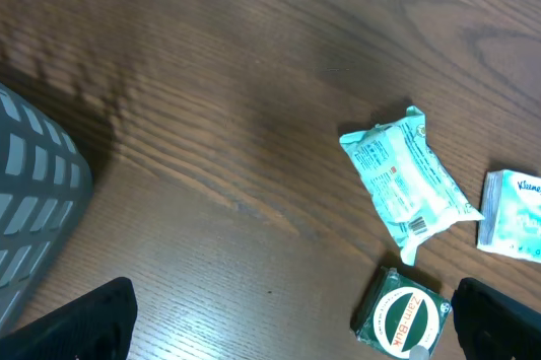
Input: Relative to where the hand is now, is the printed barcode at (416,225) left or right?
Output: Right, as far as I can tell.
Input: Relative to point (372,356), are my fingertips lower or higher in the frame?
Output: The fingertips are higher in the frame.
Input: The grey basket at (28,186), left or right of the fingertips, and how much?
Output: Approximately 14.4 centimetres to the left.
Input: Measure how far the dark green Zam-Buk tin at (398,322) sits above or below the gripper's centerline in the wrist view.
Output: Just 14.9 centimetres down.
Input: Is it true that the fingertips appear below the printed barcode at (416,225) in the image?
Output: Yes.
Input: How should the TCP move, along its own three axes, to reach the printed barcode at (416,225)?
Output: In the gripper's frame, the offset from the fingertips to the printed barcode at (416,225) is 10.4 centimetres to the right, 8.1 centimetres down and 15.8 centimetres forward.
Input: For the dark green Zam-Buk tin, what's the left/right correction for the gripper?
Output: Best guess: 8.7 centimetres to the right.
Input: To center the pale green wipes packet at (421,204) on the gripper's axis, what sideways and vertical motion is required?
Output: The gripper should go 10.7 centimetres to the right and 6.5 centimetres down.
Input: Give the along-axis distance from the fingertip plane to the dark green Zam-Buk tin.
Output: Roughly 11.8 centimetres ahead of the tips.
